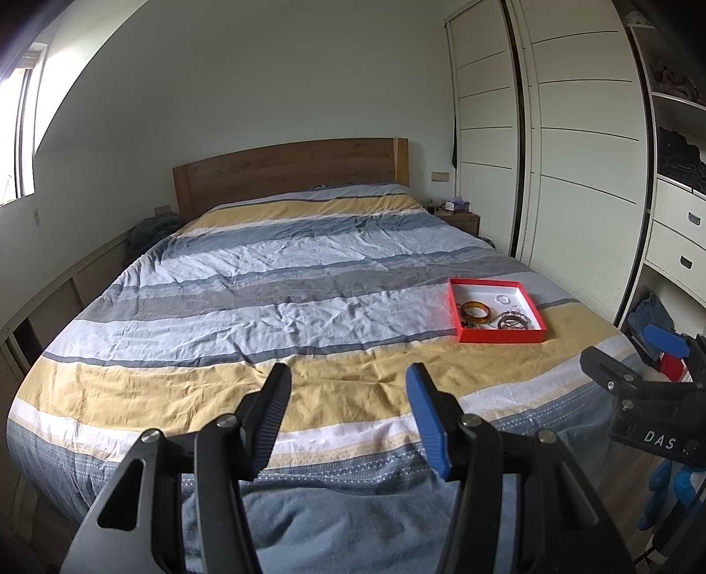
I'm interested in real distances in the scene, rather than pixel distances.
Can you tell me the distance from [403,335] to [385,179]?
1.766 metres

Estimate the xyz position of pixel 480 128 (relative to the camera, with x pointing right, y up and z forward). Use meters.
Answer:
(1.006, 1.299, 1.610)

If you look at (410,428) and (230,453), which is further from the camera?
(410,428)

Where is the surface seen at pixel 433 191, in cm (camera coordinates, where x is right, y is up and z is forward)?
(73.5, 92.5, 216.7)

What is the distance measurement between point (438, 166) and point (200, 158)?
196.4 centimetres

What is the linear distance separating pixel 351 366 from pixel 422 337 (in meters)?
0.160

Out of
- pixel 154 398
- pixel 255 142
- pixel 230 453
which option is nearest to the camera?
pixel 230 453

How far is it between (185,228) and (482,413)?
6.100 feet

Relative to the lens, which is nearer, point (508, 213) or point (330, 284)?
point (330, 284)

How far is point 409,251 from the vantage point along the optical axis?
3.162ft

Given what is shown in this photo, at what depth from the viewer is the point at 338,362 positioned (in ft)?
1.599

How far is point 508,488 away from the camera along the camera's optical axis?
229 mm

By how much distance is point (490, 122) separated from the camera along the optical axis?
147.3cm

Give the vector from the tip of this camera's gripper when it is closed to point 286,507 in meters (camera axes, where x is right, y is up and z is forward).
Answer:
(-0.072, -0.205, 0.104)

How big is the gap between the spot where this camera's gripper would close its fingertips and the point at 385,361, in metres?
0.360

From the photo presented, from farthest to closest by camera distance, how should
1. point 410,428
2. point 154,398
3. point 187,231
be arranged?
point 187,231
point 154,398
point 410,428

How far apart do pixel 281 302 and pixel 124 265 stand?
1716 mm

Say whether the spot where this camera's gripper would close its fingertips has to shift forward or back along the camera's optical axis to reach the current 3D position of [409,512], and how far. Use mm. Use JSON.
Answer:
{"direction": "forward", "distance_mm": 103}

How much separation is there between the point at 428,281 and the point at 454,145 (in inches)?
76.37

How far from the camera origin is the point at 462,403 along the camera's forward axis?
371 millimetres

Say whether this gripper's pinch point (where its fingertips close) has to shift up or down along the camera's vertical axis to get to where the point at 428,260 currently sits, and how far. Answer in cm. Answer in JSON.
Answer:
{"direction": "up", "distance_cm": 15.7}

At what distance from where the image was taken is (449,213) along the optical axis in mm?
1960

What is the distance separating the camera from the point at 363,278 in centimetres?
77.2

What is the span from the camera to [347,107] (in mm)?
1720

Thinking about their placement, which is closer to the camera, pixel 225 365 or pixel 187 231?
pixel 225 365

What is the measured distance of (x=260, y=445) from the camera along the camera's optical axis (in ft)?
0.247

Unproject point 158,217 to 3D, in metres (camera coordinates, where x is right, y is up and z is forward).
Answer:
(-1.573, 0.658, 1.750)
